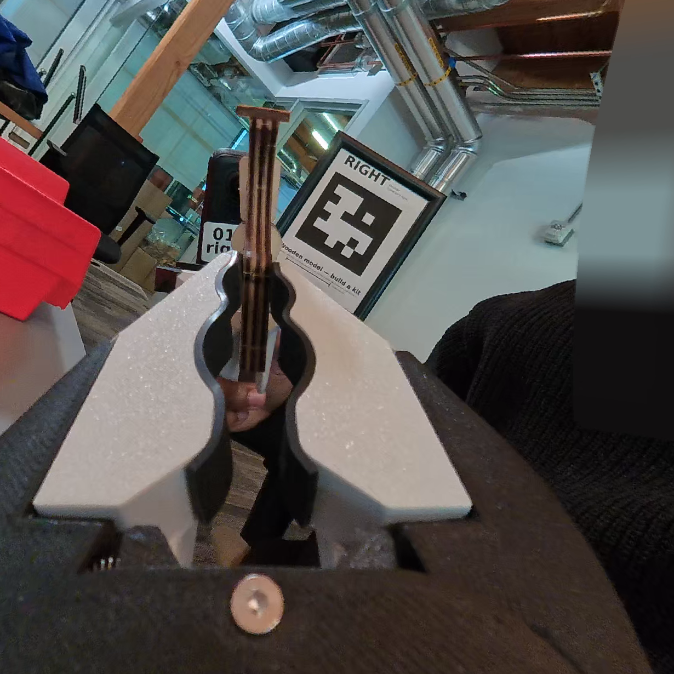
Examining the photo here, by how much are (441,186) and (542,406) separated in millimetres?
3097

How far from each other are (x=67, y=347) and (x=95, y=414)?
34.1 centimetres

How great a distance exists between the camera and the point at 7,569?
0.174 ft

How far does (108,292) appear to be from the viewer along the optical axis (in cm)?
332.9

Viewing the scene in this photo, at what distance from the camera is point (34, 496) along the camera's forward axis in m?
0.061

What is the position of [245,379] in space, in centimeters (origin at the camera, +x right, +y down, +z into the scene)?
(-3.3, 1.4, 15.1)

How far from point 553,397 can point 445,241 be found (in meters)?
2.982

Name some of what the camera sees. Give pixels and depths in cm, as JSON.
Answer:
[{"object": "wooden model", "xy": [260, 233], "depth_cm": 13.8}]

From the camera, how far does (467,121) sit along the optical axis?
2990 millimetres

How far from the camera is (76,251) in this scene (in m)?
0.322

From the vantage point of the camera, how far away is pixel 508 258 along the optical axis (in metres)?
2.874

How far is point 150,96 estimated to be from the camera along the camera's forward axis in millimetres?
2382

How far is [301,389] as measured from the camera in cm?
8.9

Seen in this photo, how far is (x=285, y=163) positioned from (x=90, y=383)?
16.494ft

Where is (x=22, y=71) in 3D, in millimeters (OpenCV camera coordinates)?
(-1013, -860, 1208)
